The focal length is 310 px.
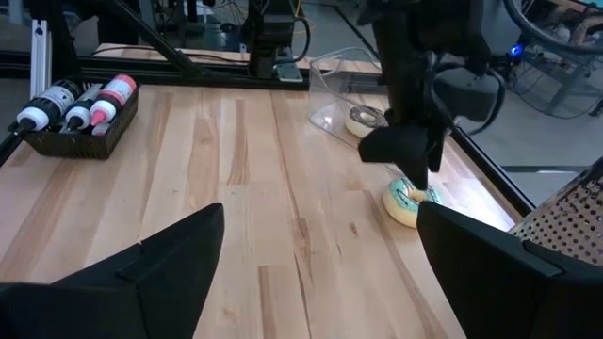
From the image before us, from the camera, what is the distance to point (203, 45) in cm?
247.8

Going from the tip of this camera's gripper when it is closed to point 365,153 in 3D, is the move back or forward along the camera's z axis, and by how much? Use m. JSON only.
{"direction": "forward", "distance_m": 0.210}

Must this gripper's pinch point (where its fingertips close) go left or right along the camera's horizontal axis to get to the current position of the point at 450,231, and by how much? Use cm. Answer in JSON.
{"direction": "right", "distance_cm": 3.3}

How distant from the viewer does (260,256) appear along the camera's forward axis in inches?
13.90

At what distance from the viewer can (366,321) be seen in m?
0.315

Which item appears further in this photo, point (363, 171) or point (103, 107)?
point (363, 171)

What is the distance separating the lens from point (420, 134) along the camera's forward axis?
31.0 cm

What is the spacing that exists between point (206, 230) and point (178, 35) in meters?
2.913

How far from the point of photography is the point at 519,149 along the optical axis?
2.304m

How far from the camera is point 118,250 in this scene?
33.2cm

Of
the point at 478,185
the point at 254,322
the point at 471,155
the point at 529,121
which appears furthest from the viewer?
the point at 529,121

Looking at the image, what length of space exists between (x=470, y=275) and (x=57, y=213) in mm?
429

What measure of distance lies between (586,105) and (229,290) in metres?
3.878

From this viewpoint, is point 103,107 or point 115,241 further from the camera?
point 103,107

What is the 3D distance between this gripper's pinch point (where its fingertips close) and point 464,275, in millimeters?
44

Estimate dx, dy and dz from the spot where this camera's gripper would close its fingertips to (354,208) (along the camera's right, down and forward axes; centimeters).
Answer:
(6.5, 3.9, 32.1)

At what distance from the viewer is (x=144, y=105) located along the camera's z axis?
543 millimetres

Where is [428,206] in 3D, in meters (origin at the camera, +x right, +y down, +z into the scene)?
(0.042, 0.013, 0.101)

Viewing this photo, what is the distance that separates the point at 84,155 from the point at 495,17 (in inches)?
19.55

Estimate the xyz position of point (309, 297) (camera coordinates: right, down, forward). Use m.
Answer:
(0.009, 0.138, 0.326)

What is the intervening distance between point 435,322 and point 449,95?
0.782ft

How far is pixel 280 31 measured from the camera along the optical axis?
563 mm

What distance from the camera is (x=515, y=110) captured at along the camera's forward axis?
2797 millimetres

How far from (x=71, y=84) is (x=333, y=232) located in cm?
42.9

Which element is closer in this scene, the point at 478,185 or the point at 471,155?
the point at 478,185

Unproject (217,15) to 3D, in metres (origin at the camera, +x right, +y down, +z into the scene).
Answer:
(-0.827, -1.508, 3.015)

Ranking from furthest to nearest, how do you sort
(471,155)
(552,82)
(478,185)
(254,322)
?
(552,82), (471,155), (478,185), (254,322)
